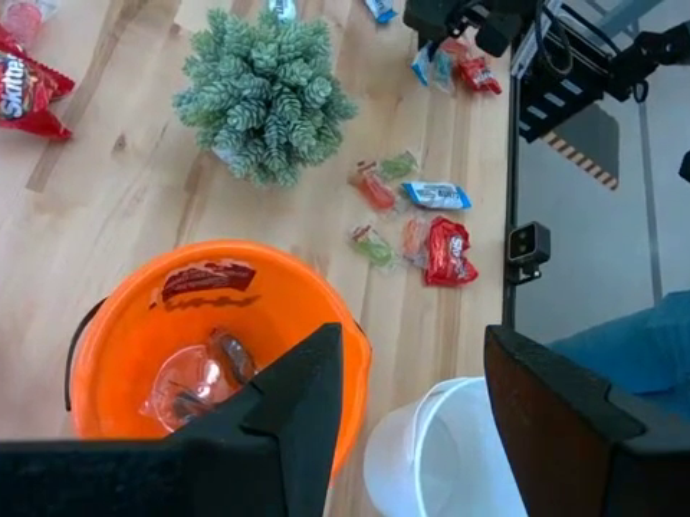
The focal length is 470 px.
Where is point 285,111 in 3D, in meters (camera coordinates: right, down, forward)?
(-0.045, -0.112, 0.358)

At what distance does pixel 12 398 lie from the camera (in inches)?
13.23

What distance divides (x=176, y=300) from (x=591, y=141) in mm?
2522

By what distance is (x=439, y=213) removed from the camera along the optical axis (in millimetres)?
563

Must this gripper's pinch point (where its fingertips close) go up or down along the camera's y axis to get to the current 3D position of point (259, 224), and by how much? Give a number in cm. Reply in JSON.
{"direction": "up", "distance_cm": 5.3}

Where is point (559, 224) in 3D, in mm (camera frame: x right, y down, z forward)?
(958, -150, 2016)

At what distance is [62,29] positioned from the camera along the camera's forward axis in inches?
16.99

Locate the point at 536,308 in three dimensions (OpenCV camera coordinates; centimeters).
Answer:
(76.0, 19.6, 179.3)

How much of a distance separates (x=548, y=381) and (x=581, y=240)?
224.0 centimetres

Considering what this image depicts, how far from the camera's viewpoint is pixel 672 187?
8.452 ft

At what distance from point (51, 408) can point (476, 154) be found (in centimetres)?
54.4

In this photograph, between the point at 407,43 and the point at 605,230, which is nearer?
the point at 407,43

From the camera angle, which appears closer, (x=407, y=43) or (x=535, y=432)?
(x=535, y=432)

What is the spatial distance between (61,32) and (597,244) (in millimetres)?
2202

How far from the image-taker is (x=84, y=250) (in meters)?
0.39

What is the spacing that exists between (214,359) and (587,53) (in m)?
0.85

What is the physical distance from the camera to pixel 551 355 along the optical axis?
3.34 inches

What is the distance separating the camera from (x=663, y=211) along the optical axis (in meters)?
2.45

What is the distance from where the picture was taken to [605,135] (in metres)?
2.40

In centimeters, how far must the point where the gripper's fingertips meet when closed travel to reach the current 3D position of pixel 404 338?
39.0

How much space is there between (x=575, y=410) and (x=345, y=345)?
0.25 metres

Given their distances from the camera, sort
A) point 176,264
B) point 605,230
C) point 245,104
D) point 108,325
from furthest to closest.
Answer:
point 605,230, point 245,104, point 176,264, point 108,325

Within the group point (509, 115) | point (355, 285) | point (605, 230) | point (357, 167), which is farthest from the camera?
point (605, 230)

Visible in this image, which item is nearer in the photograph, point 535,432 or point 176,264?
point 535,432

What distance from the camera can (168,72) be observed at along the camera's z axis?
0.47 meters

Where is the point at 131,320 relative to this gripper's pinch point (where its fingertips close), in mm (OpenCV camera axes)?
(-146, 18, 181)

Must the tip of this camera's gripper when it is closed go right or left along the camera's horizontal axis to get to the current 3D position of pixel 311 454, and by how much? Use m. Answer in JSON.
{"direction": "left", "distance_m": 0.022}
